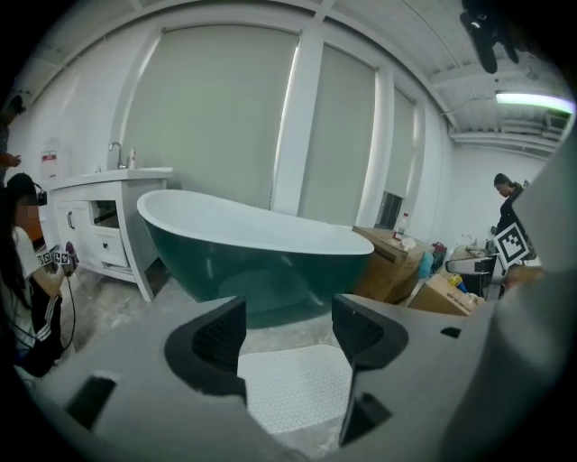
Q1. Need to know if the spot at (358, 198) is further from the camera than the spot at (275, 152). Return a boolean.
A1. true

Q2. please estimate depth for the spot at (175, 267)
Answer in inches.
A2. 14.7

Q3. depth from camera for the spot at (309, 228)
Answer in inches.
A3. 43.1

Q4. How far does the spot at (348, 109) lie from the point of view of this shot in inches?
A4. 42.1

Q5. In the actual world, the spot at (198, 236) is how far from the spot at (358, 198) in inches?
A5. 61.8

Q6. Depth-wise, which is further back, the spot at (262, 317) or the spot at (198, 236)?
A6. spot at (262, 317)

